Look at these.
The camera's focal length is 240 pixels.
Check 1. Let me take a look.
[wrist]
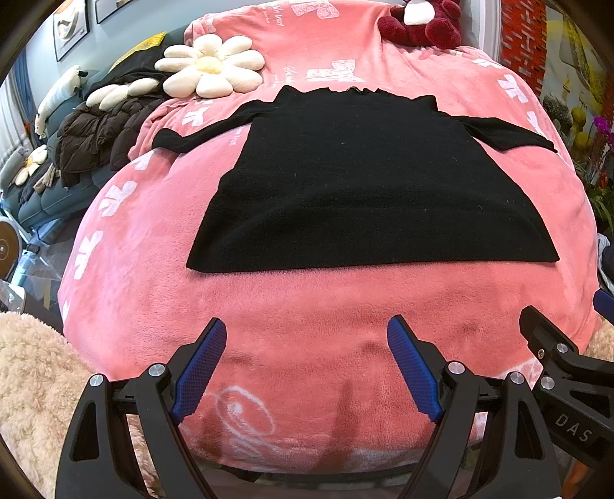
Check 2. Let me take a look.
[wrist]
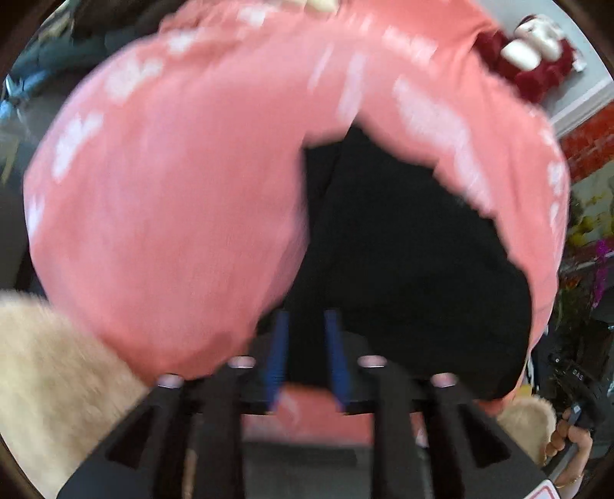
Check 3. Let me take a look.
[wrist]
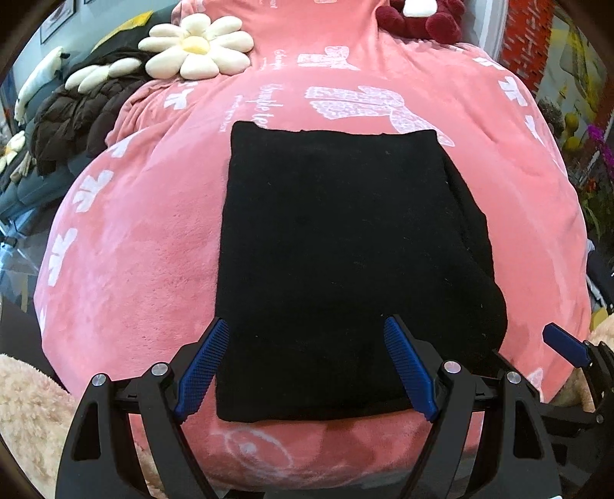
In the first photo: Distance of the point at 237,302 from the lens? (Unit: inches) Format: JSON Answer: {"estimate_in": 7.1}
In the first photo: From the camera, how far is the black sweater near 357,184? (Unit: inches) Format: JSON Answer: {"estimate_in": 8.1}
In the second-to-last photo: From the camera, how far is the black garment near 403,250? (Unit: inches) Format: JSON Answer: {"estimate_in": 8.4}
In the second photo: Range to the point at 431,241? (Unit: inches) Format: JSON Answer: {"estimate_in": 8.8}
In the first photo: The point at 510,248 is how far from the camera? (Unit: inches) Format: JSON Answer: {"estimate_in": 6.5}
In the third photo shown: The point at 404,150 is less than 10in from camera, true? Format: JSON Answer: {"estimate": true}
